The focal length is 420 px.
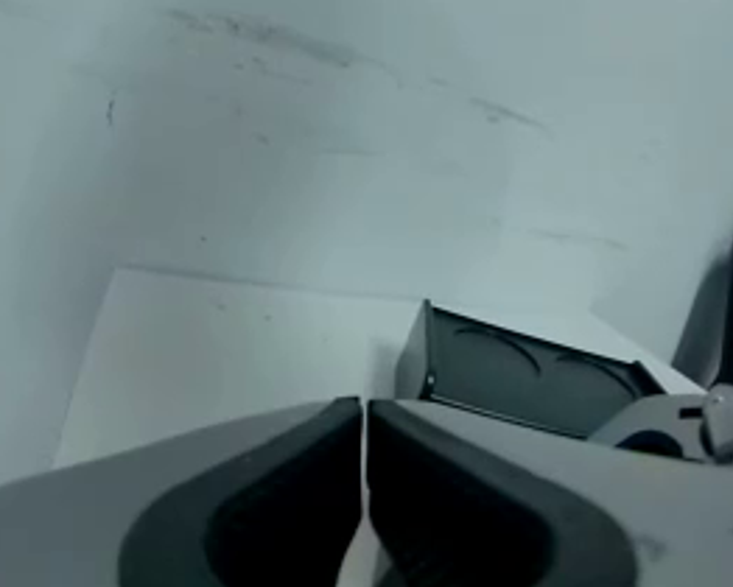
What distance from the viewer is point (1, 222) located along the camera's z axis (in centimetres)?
37.1

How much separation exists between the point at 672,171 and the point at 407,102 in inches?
24.11

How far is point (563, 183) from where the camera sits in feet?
1.994

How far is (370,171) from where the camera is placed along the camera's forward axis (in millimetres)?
490

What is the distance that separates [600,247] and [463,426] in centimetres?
73.7

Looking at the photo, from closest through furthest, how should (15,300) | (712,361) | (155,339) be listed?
(155,339), (15,300), (712,361)

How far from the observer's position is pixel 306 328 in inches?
18.28

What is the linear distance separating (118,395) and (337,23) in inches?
16.09

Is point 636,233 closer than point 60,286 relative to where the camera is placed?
No

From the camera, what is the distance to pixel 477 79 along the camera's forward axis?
18.76 inches

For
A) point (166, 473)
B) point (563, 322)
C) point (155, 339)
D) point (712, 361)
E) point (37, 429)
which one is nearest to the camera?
point (166, 473)

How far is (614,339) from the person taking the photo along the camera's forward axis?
690 millimetres

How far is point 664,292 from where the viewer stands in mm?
883

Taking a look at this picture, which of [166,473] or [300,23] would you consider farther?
[300,23]

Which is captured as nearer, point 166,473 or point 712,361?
point 166,473

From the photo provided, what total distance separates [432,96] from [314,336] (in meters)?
0.314

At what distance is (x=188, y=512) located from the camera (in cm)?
6.4

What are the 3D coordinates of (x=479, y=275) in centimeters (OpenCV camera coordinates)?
(17.0, -2.4, 63.0)

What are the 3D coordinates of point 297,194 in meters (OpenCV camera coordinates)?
(-0.080, -0.113, 0.473)

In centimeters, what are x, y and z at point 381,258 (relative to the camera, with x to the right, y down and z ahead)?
(2.0, -4.5, 55.5)

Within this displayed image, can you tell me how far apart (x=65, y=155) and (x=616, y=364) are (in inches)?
23.94

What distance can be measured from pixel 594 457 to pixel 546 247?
2.089ft

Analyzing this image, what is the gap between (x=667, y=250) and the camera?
0.814 meters
